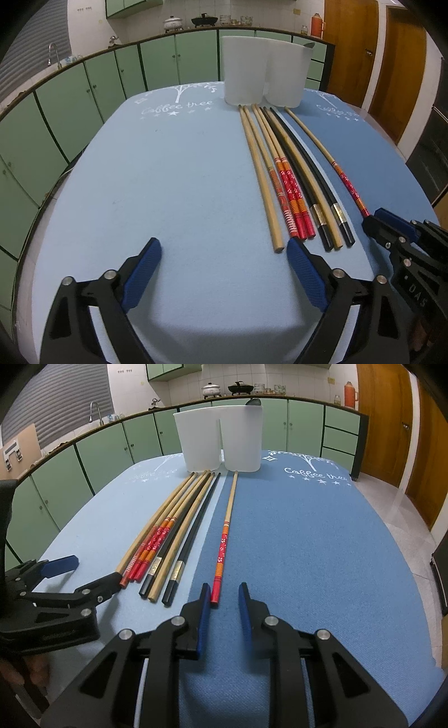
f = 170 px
The group seen at [293, 179] sits 15 centimeters from the camera.
Measured from the camera, the point at [267, 290] is 10 centimeters away.
Going straight from the brownish-red printed handle seen at [281, 196] to the point at [91, 153] covers 26 centimeters.
The brownish-red printed handle seen at [281, 196] sits 14 centimeters from the camera.
